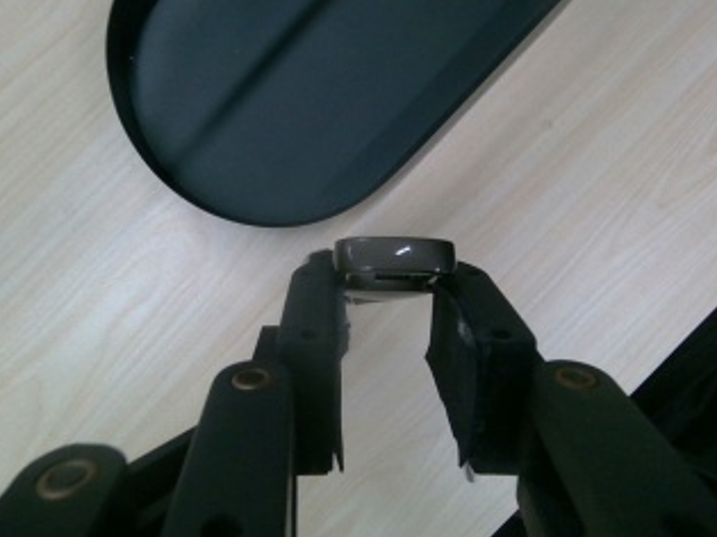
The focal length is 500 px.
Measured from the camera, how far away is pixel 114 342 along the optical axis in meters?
0.257

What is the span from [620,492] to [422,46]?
0.823ft

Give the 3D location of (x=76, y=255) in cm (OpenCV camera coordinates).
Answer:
(-14.6, -0.6, 25.0)

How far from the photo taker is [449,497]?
0.290m

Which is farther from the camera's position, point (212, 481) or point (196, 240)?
point (196, 240)

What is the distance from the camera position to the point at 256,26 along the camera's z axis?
249mm

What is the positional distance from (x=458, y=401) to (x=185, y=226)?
20.3cm

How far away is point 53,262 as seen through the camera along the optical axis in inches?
9.79

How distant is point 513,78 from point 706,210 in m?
0.138

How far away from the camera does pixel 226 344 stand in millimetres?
264

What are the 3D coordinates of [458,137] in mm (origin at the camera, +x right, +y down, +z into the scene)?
(54, -71, 269)

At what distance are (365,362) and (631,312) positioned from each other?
0.158 metres

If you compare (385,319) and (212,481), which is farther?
(385,319)

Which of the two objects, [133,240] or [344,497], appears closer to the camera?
[133,240]

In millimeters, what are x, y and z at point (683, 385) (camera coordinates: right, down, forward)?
(227, 82, 351)

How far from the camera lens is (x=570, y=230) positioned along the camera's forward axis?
282mm

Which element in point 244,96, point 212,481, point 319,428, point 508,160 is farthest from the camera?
point 508,160

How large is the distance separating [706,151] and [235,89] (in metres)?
0.265

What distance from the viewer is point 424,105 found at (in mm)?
264

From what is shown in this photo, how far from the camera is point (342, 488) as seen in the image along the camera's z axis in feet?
0.922

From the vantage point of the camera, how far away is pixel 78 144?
0.802 ft

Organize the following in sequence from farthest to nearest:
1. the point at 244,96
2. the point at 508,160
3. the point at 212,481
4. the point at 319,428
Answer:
the point at 508,160 → the point at 244,96 → the point at 319,428 → the point at 212,481

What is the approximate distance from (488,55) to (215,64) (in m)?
0.143
